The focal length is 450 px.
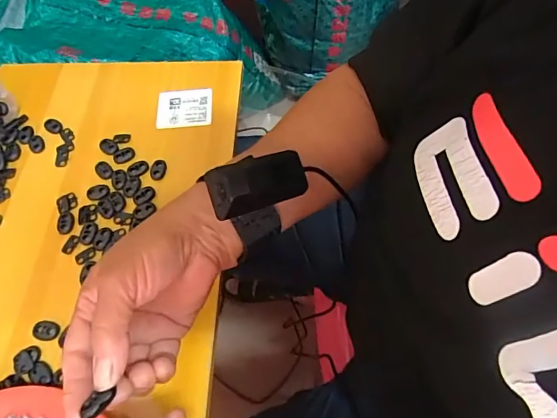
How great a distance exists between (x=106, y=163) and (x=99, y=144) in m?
0.03

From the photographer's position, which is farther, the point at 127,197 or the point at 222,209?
the point at 127,197

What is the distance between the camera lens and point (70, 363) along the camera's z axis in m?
0.28

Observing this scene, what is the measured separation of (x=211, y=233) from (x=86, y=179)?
202 mm

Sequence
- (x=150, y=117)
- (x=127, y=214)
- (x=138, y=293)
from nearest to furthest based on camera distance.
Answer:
1. (x=138, y=293)
2. (x=127, y=214)
3. (x=150, y=117)

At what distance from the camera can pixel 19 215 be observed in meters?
0.43

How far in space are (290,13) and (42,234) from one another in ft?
1.97

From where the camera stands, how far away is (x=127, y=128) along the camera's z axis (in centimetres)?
46.4

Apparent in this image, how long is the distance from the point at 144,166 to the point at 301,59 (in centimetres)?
56.4

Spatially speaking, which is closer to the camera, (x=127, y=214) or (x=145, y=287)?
(x=145, y=287)

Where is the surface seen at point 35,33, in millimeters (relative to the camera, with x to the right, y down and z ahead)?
(-450, -324, 780)

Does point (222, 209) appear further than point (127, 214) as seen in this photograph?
No

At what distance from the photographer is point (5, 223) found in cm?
42.9

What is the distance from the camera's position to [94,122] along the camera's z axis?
0.47m

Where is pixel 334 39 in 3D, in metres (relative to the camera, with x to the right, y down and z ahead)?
(0.106, -0.330, 0.839)

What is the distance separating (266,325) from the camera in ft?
2.82

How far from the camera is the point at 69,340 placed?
289 millimetres

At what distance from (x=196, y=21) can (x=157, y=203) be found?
557 millimetres

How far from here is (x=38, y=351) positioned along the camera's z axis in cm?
37.9

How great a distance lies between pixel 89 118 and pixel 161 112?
77 millimetres

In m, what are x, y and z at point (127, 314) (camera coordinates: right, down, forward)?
(-0.089, 0.059, 0.272)

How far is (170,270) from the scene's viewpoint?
28.5 centimetres

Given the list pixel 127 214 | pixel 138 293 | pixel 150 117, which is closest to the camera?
pixel 138 293
